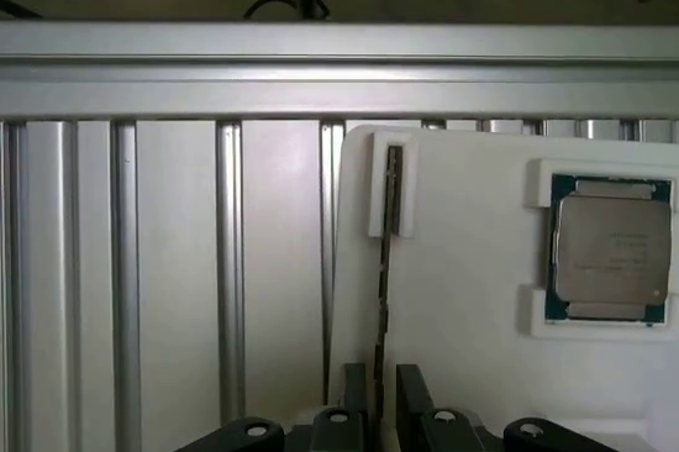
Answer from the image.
The width across the square silver-lidded processor chip at 611,256 works out to 0.04 metres.
